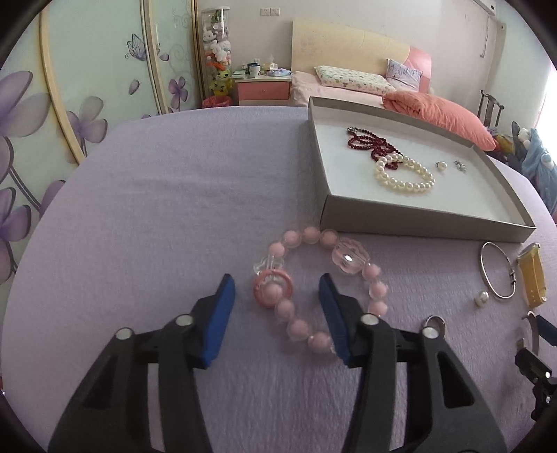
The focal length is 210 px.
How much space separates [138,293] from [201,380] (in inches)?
2.82

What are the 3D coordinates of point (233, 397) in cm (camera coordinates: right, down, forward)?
(-2.3, 9.0, 8.5)

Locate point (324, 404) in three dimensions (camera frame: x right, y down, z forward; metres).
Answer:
(0.025, 0.094, 0.083)

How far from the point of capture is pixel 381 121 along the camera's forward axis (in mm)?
263

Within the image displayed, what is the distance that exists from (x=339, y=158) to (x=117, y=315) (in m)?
0.244

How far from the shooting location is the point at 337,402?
8.3 cm

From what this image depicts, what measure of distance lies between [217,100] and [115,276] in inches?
75.53

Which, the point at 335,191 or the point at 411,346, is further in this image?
the point at 335,191

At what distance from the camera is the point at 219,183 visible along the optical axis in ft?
0.607

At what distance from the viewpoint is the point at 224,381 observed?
0.091m

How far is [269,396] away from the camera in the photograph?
0.283 ft

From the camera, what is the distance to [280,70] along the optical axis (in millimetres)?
1524

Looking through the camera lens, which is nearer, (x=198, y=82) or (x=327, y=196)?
(x=327, y=196)

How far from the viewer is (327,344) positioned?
0.100m

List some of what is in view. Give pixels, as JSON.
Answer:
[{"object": "pink bead bracelet", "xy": [296, 326]}]

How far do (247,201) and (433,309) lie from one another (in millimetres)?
166

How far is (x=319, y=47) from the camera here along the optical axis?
4.562 ft

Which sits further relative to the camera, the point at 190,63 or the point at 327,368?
the point at 190,63
